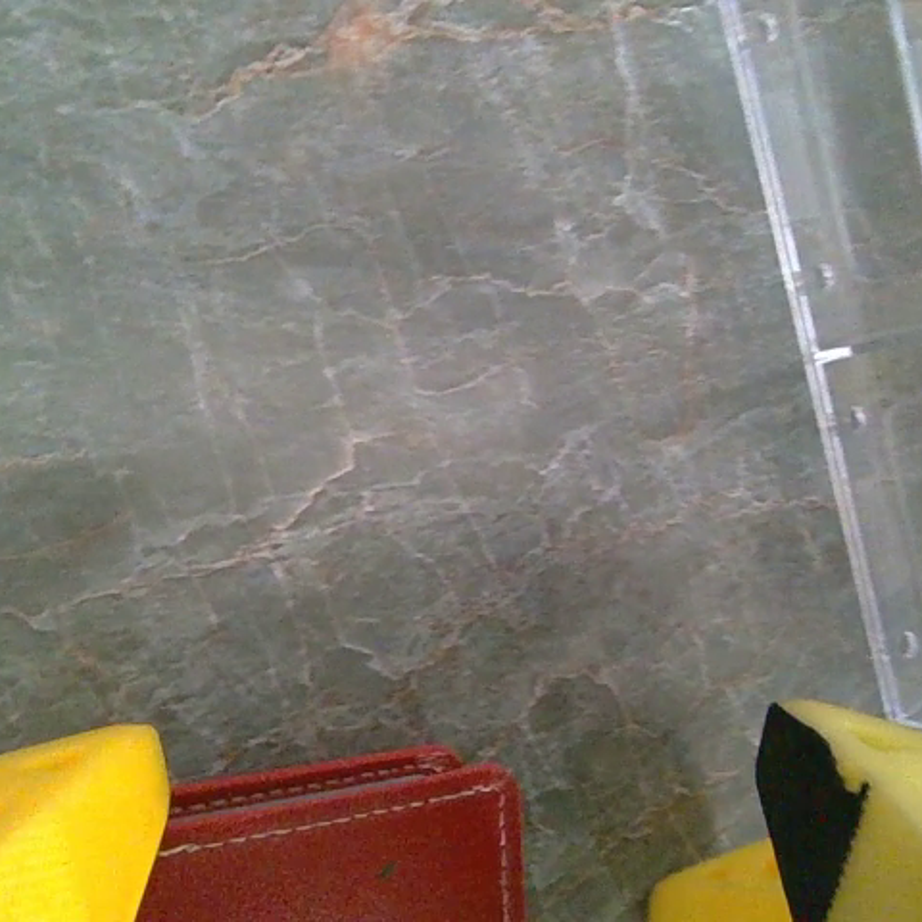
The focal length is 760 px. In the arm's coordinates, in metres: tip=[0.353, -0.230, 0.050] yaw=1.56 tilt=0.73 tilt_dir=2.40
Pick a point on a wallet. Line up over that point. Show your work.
Wallet: pixel (388, 836)
Going straight down, the gripper lands at: (343, 684)
Error right in the image ≈ -0.001 m
Error up in the image ≈ -0.019 m
Image right, in the arm's axes = (cos(yaw), sin(yaw)) = (cos(1.56), sin(1.56)) = (0.011, 1.000)
Image up, in the arm's axes = (-sin(yaw), cos(yaw)) = (-1.000, 0.011)
Move = error right × image right + error up × image up = -0.001 × (0.011, 1.000) + (-0.019) × (-1.000, 0.011) = (0.019, -0.001) m
New position = tip + move = (0.353, -0.230) + (0.019, -0.001) = (0.372, -0.231) m
Distance to move = √(0.019² + (-0.001)²) = 0.019 m
Already lined up (within 0.02 m)? 0.019 < 0.02, so yes
